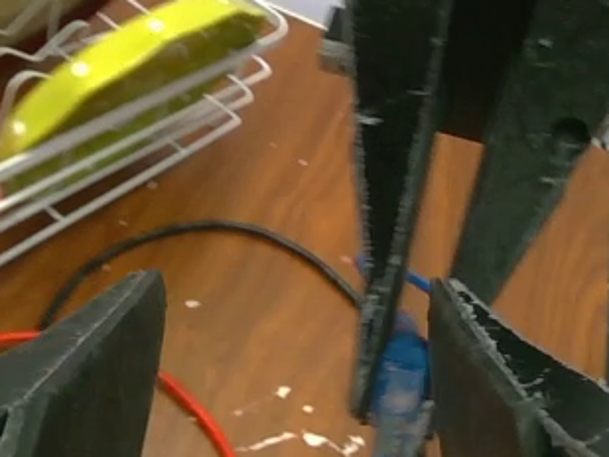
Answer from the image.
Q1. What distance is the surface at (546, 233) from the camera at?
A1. About 65.0 cm.

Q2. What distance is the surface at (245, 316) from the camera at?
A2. About 52.0 cm.

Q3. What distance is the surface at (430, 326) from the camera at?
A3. About 13.7 cm.

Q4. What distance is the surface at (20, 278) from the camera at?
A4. About 49.6 cm.

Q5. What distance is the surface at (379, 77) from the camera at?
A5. About 14.8 cm.

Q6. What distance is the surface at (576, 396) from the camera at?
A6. About 8.8 cm.

